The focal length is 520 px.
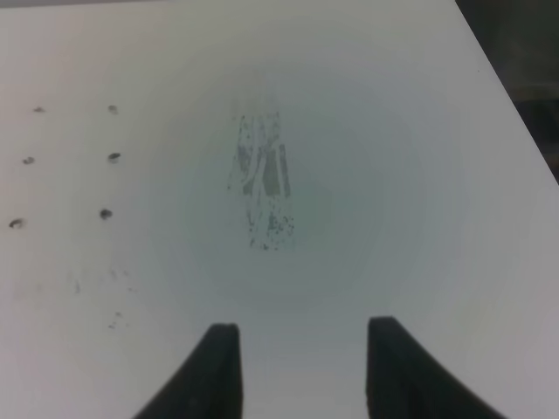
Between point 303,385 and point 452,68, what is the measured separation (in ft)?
1.310

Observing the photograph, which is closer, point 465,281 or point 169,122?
point 465,281

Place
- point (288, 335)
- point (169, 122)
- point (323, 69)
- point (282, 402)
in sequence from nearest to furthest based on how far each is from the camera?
point (282, 402)
point (288, 335)
point (169, 122)
point (323, 69)

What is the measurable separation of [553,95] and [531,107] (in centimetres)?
8.0

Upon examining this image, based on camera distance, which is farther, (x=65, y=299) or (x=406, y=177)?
(x=406, y=177)

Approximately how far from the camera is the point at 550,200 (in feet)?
1.545

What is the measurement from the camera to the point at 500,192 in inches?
18.67

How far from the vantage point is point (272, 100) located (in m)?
0.549

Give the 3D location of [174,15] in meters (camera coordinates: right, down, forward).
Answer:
(-0.126, -0.241, 0.646)

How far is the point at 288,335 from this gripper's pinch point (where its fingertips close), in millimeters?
270

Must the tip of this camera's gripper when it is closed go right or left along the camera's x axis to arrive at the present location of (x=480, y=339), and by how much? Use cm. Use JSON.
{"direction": "right", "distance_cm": 14.3}

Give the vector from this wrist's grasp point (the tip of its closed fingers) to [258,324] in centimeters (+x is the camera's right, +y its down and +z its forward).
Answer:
(-1.9, 5.1, 26.9)

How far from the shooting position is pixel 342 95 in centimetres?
55.6

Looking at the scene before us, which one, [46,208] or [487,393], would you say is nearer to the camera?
[487,393]

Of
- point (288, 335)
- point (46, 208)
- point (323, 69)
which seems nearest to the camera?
point (288, 335)

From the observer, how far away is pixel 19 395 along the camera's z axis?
8.8 centimetres

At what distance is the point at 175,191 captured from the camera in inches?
18.39

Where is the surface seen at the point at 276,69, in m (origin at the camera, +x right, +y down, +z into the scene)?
(-0.001, -0.159, 0.582)

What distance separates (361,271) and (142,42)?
0.380m

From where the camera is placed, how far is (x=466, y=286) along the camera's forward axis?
0.412 metres

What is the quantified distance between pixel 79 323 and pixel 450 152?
1.176ft

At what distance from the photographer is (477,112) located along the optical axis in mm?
542

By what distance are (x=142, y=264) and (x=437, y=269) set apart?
0.234 meters

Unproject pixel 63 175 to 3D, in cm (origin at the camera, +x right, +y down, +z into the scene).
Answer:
(-19.3, -3.4, 47.9)

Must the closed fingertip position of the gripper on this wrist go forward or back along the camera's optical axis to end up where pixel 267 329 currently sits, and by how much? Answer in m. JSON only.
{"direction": "forward", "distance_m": 0.266}

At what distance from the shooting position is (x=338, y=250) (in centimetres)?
42.9

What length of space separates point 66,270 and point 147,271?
0.062 m
